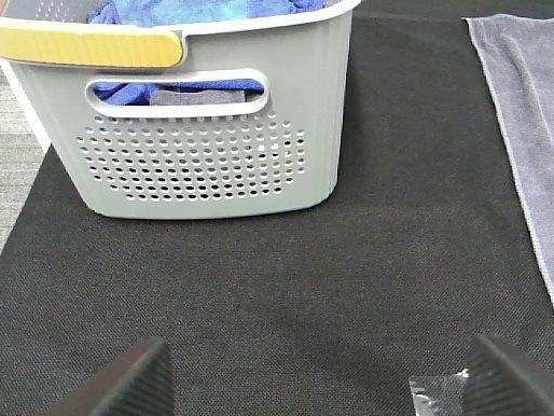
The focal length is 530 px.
What's the approach-axis offset to the yellow handle at pixel (82, 43) from the fingertips in mm? Digits only.
Answer: 235
Up or down in the image to point at the yellow handle at pixel (82, 43)?
Answer: up
How far should you strafe to line up with the yellow handle at pixel (82, 43) in mm?
Answer: 135 to the left
